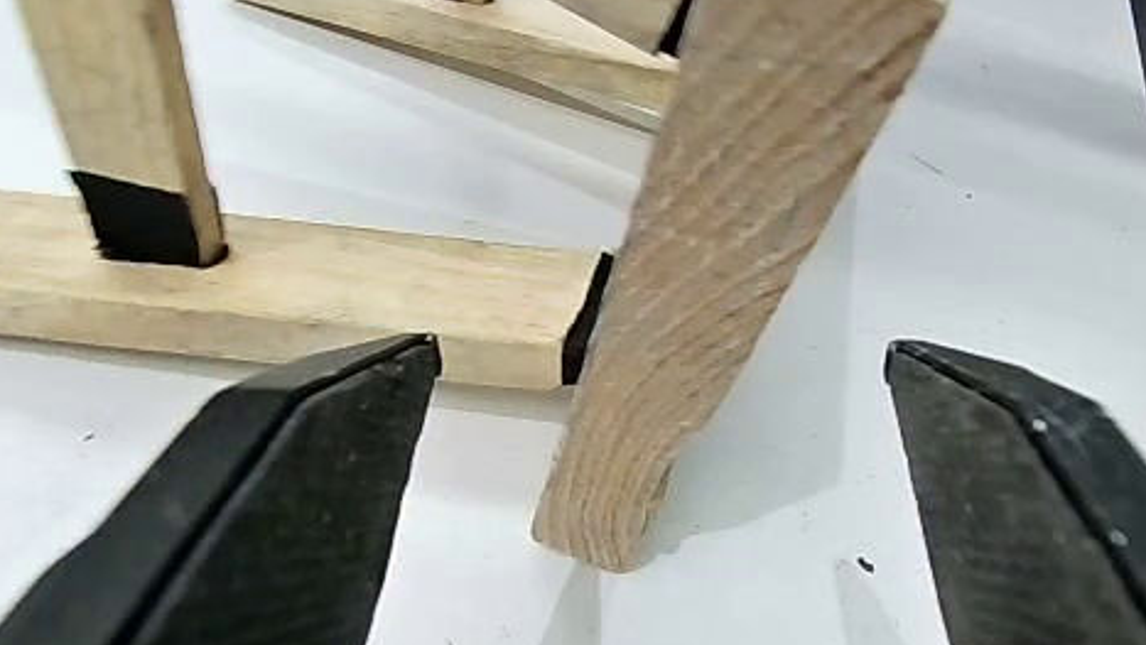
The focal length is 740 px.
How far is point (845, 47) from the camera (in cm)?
7.9
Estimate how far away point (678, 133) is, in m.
0.090
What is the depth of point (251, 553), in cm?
6.1
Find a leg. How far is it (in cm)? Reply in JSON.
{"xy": [818, 8], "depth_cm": 7.6}
